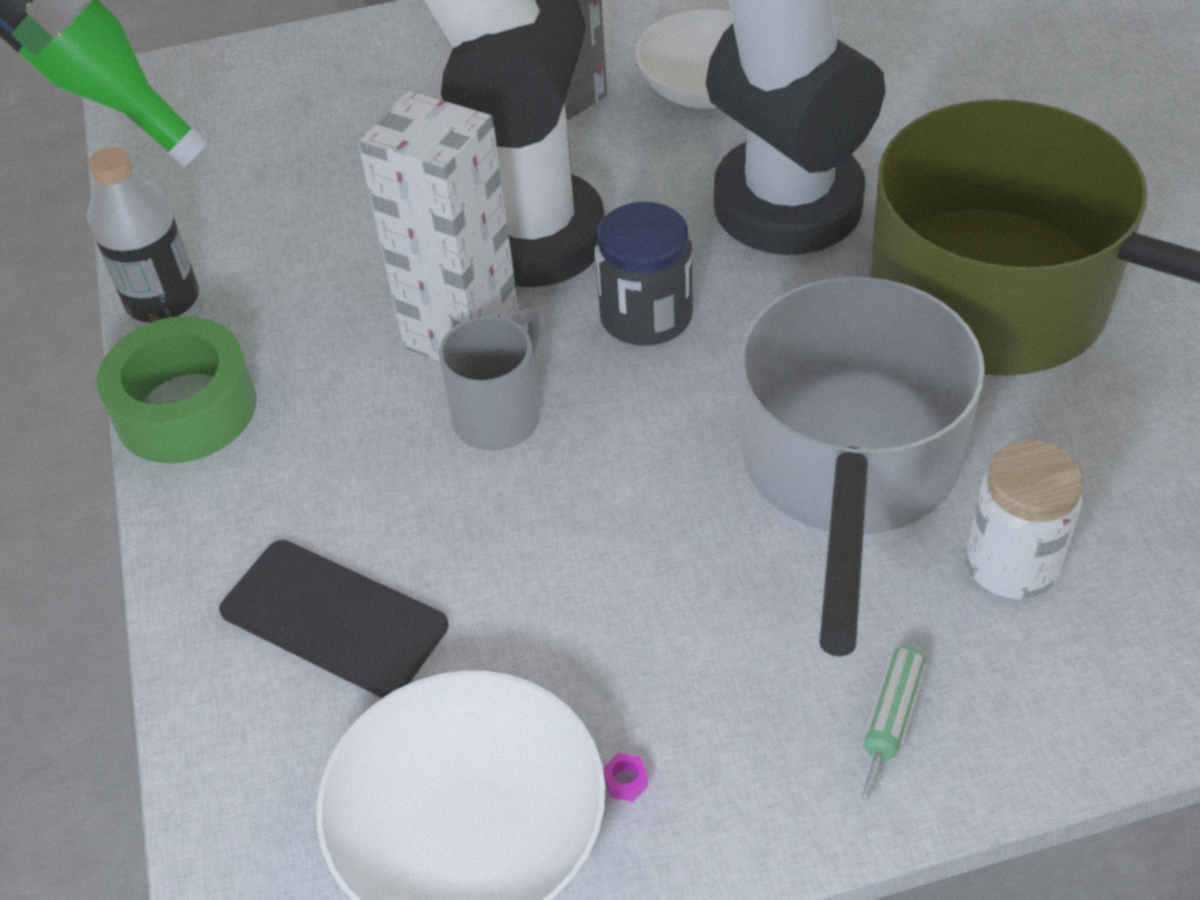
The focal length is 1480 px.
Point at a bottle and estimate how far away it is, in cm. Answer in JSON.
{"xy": [104, 73], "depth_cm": 118.3}
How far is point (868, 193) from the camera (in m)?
1.298
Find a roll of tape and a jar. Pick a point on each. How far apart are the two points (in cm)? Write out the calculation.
Roll of tape: at (163, 363), depth ≈ 118.3 cm
Jar: at (644, 273), depth ≈ 113.1 cm
Offset across the image ≈ 38.9 cm
Depth offset = 118.3 − 113.1 = 5.2 cm
Distance = √(offset across the image² + depth offset²) = √(38.9² + 5.2²) = 39.2 cm
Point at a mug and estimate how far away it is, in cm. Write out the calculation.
Location: (497, 400)
Edges: (485, 316), (507, 448)
Size in pixels = √((507 − 485)² + (448 − 316)²) = 134 px
Actual size ≈ 10.1 cm
Distance from the camera = focal length × actual size / size in pixels = 1480 × 10.1 / 134 = 111.6 cm
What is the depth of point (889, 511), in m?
1.043
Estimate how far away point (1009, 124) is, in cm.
120.3
